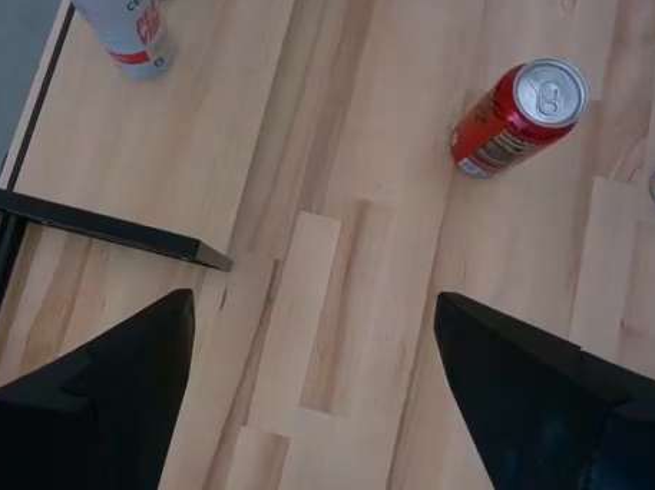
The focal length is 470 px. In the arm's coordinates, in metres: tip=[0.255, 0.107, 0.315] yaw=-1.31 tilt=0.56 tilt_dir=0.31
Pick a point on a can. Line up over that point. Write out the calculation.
Can: pixel (526, 115)
Spot straight below the gripper: (310, 331)
Offset right in the picture ≈ 0.157 m
Offset up in the picture ≈ 0.152 m
Picture right, in the arm's axes = (cos(yaw), sin(yaw)) = (cos(-1.31), sin(-1.31)) = (0.258, -0.966)
Picture up, in the arm's axes = (-sin(yaw), cos(yaw)) = (0.966, 0.258)
Move = offset right · picture right + offset up · picture up = 0.157 · (0.258, -0.966) + 0.152 · (0.966, 0.258) = (0.187, -0.112) m
New position = tip + move = (0.255, 0.107) + (0.187, -0.112) = (0.442, -0.005) m
Length of the move = √(0.187² + (-0.112)²) = 0.218 m
Lined up to begin with (within 0.02 m)? 0.218 ≥ 0.02, so no
